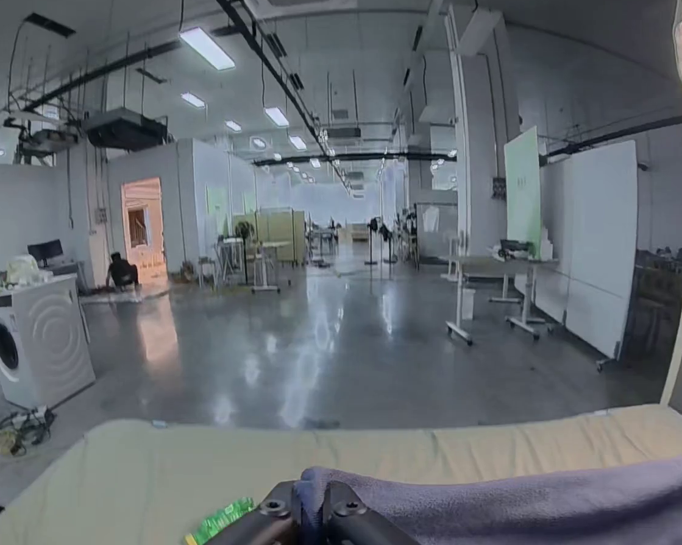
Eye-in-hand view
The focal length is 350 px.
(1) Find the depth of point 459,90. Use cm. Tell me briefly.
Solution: The range from the camera to point 459,90 is 553.5 centimetres.
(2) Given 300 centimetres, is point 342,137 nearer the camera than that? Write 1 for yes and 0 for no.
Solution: 0
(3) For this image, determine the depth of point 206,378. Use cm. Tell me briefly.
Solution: The camera is separated from point 206,378 by 230.2 centimetres.
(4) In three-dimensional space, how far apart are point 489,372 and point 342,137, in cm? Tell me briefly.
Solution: As the crow flies, point 489,372 to point 342,137 is 628.1 centimetres.
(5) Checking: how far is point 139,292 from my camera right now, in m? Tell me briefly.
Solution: The estimated depth of point 139,292 from the camera is 5.604 metres.
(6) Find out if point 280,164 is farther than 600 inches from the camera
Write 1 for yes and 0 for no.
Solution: 0
